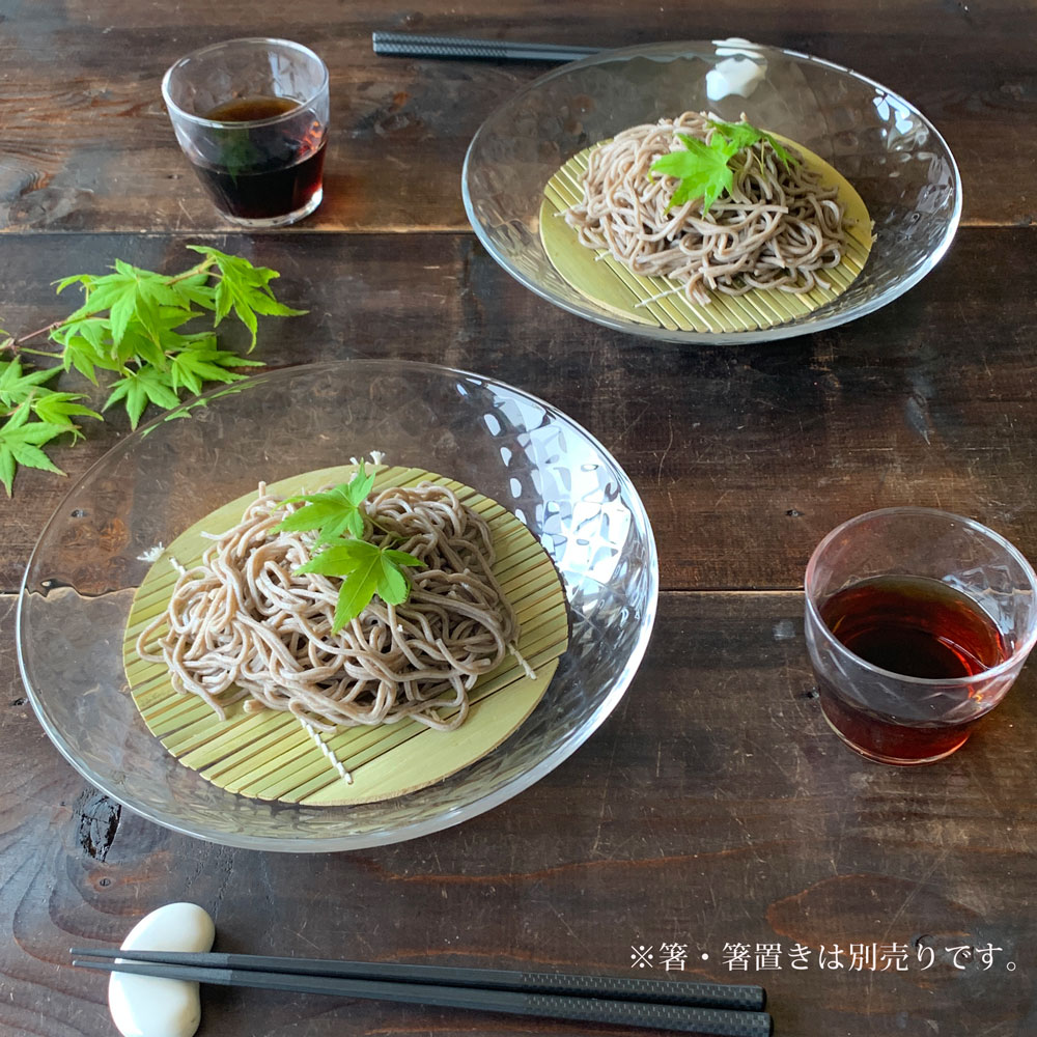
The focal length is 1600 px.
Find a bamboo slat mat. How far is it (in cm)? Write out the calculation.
Pixel: (357, 749)
Endpoints: (148, 724), (565, 631)
Size in pixels = sqrt((565 - 148)**2 + (724 - 631)**2) = 427 px
Real size ~ 14.9 cm
Depth = focal length * real size / size in pixels = 1600 * 14.9 / 427 = 55.8 cm
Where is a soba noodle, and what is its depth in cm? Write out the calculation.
Pixel: (296, 616)
Endpoints: (137, 641), (510, 607)
Size in pixels = sqrt((510 - 137)**2 + (641 - 607)**2) = 375 px
Real size ~ 13.4 cm
Depth = focal length * real size / size in pixels = 1600 * 13.4 / 375 = 57.2 cm
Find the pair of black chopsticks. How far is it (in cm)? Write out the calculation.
Pixel: (473, 49)
Endpoints: (371, 43), (595, 53)
Size in pixels = sqrt((595 - 371)**2 + (53 - 43)**2) = 224 px
Real size ~ 11.8 cm
Depth = focal length * real size / size in pixels = 1600 * 11.8 / 224 = 84.3 cm
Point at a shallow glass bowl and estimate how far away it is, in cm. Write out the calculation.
Pixel: (303, 443)
Endpoints: (18, 640), (645, 515)
Size in pixels = sqrt((645 - 18)**2 + (640 - 515)**2) = 639 px
Real size ~ 23.8 cm
Depth = focal length * real size / size in pixels = 1600 * 23.8 / 639 = 59.6 cm
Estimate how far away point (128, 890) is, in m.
0.544
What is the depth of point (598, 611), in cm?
58.1
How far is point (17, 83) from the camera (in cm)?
85.4
